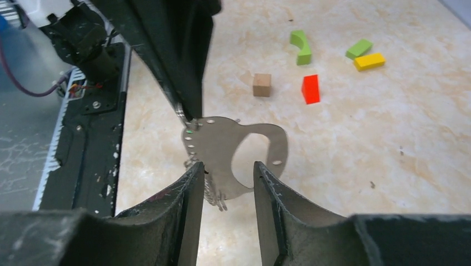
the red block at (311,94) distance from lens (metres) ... 0.421
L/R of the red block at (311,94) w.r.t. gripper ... right
